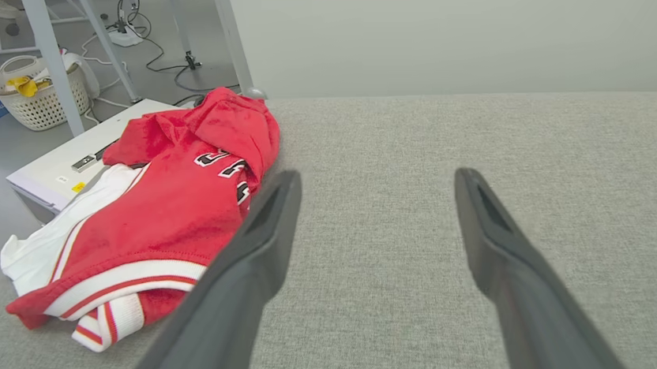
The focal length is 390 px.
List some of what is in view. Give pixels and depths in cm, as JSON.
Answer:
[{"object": "basket", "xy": [35, 92], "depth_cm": 108.2}, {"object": "garment", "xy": [161, 215], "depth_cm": 25.6}]

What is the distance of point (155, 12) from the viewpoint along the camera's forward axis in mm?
2040

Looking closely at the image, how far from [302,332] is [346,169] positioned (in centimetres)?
14.1

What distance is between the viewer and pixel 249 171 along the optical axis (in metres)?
0.287

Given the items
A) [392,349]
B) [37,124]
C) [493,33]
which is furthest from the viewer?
[37,124]

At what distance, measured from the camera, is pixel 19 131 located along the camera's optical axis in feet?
3.992

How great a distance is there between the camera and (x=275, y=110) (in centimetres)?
43.6

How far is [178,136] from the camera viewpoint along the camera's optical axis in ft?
1.195

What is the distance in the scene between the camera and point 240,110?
1.062 feet

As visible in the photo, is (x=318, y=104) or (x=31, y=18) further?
(x=31, y=18)

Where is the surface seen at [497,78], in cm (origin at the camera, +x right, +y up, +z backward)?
(27.1, 17.1, -58.8)

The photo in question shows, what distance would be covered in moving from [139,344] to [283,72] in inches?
21.01

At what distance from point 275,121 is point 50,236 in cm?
20.6

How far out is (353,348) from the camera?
21.5 centimetres

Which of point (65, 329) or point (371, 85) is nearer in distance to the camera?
point (65, 329)

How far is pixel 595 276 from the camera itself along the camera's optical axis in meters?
0.219

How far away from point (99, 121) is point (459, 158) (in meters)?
1.183

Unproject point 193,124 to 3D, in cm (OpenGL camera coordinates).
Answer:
(-10.7, 4.9, -31.6)
